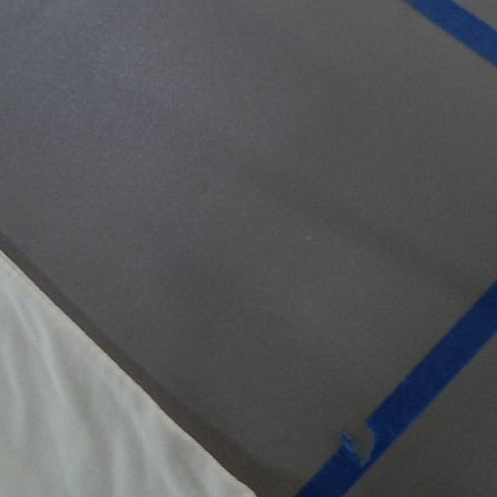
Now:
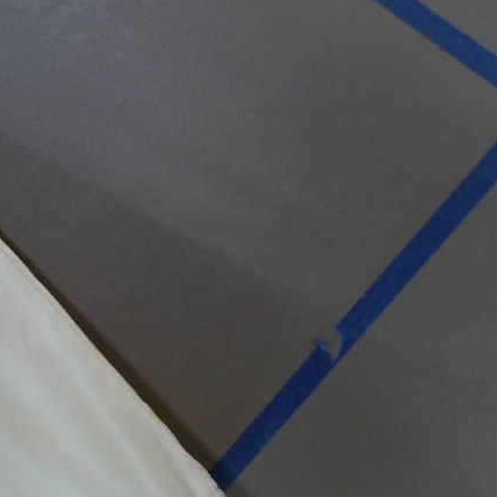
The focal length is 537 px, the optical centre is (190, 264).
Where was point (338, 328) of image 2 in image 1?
[370, 422]
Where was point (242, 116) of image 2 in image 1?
[254, 147]
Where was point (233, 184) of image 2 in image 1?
[241, 229]
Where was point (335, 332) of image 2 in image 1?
[365, 427]
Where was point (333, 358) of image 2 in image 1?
[362, 462]
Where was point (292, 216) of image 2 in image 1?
[313, 273]
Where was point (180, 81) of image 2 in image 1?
[181, 103]
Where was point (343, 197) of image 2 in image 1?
[379, 252]
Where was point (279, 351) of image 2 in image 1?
[291, 448]
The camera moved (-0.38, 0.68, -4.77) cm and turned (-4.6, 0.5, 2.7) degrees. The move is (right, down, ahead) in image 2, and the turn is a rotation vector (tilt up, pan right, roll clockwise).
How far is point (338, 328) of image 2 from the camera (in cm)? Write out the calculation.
Same point in image 1: (370, 422)
Lens distortion: small
With the camera's turn undone = (370, 422) rotated by (4.6, -0.5, -2.7) degrees = (367, 367)
Disparity in y = 367 - 328 = 39 px
Pixels from centre = 367 - 264 = 103 px
Depth = (focal length * move down - pixels from centre * move ahead) / disparity = (537 * 0.68 - 103 * (-4.77)) / 39 = (365.16 - (-491.31)) / 39 = 856.47 / 39 = 22.0 cm
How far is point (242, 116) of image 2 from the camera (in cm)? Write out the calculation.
Same point in image 1: (254, 147)
Lens distortion: small
With the camera's turn undone = (254, 147) rotated by (4.6, -0.5, -2.7) degrees = (244, 98)
Disparity in y = 98 - 116 = -18 px
Pixels from centre = 98 - 264 = -166 px
Depth = (focal length * move down - pixels from centre * move ahead) / disparity = (537 * 0.68 - (-166) * (-4.77)) / (-18) = (365.16 - 791.82) / (-18) = -426.66 / (-18) = 23.7 cm
